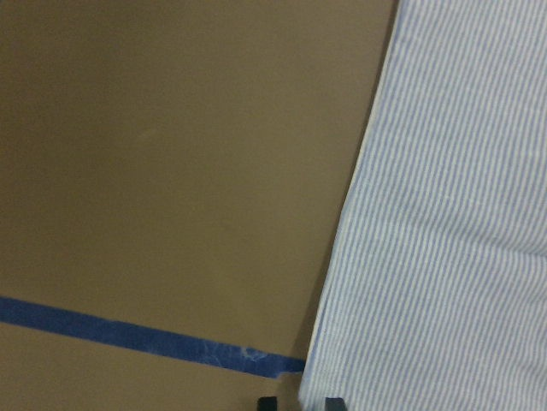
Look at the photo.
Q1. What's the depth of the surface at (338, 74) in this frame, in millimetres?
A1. I'd say 153 mm.

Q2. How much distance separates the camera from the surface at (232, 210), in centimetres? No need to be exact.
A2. Its depth is about 15 cm.

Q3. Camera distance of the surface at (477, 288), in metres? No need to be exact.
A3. Around 0.16 m.

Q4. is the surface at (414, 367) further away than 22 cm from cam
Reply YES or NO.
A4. NO

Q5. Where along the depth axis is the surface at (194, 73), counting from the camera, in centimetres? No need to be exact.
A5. 15 cm from the camera.

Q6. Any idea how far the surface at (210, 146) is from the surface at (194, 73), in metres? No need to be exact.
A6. Looks like 0.03 m.

